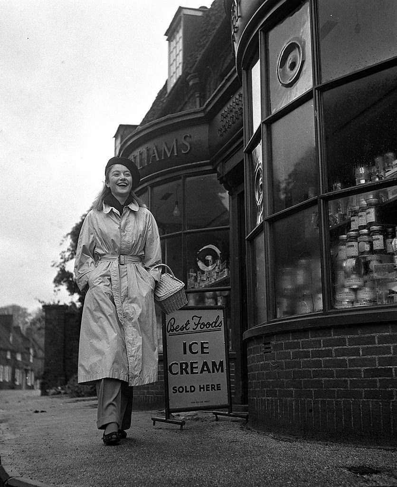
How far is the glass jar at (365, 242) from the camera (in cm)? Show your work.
Edges: (363, 229), (365, 255)
True size ~ 19.0 cm
Size in pixels = sqrt((365 - 363)**2 + (255 - 229)**2) = 26 px
Focal length ~ 660 px
Distance = focal length * true size / size in pixels = 660 * 19.0 / 26 = 482.3 cm
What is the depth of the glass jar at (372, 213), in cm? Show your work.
Edges: (372, 197), (372, 225)
True size ~ 20.4 cm
Size in pixels = 225 - 197 = 28 px
Distance = focal length * true size / size in pixels = 660 * 20.4 / 28 = 480.9 cm
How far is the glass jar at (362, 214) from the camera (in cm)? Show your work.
Edges: (362, 200), (362, 227)
True size ~ 20.4 cm
Size in pixels = 227 - 200 = 27 px
Distance = focal length * true size / size in pixels = 660 * 20.4 / 27 = 498.7 cm
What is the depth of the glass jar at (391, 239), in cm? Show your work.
Edges: (392, 225), (388, 253)
True size ~ 20.5 cm
Size in pixels = sqrt((392 - 388)**2 + (253 - 225)**2) = 28 px
Distance = focal length * true size / size in pixels = 660 * 20.5 / 28 = 483.2 cm
